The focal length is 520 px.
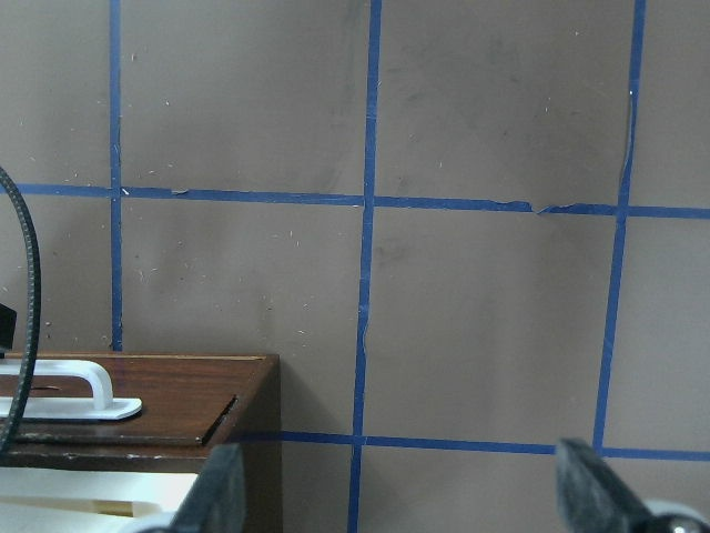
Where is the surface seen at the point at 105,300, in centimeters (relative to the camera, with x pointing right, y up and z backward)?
(-24.9, -3.2, -51.2)

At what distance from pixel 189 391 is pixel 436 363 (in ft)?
0.765

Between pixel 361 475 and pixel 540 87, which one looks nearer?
pixel 540 87

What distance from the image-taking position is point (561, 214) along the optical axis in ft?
1.596

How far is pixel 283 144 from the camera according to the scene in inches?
19.20

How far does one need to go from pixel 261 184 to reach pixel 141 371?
0.665ft

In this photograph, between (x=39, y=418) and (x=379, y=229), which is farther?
(x=379, y=229)

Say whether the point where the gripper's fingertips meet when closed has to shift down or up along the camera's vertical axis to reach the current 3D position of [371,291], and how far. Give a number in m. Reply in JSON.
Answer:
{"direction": "up", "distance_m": 0.035}

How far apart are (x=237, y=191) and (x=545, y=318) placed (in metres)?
0.321

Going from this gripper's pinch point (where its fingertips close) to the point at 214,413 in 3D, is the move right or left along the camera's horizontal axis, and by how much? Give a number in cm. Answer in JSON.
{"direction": "left", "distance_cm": 11.5}

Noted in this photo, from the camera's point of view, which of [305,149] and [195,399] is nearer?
[195,399]

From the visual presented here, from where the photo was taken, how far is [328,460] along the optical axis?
1.719 feet

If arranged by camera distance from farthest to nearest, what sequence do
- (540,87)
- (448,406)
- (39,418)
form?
(448,406), (540,87), (39,418)

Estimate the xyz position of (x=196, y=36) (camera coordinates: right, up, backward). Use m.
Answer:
(-0.148, 0.216, -0.478)

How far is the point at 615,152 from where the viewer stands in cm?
47.8

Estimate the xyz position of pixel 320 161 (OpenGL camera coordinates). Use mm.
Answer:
(-35, 101, -488)

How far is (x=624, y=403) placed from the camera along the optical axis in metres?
0.506

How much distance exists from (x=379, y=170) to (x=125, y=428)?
302 mm

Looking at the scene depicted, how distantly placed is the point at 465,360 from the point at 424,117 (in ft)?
0.777

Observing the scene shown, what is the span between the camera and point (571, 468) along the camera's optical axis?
0.440 feet

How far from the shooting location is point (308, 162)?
48.9 centimetres

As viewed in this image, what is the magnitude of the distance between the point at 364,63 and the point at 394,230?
6.15 inches

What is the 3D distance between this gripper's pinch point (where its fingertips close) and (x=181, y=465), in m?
0.195

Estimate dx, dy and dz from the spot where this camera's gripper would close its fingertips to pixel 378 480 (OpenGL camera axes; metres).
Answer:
(0.011, -0.158, -0.364)

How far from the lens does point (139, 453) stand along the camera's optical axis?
31.0 centimetres

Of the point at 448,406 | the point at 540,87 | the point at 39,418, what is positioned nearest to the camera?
the point at 39,418

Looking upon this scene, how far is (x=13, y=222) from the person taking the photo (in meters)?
0.506
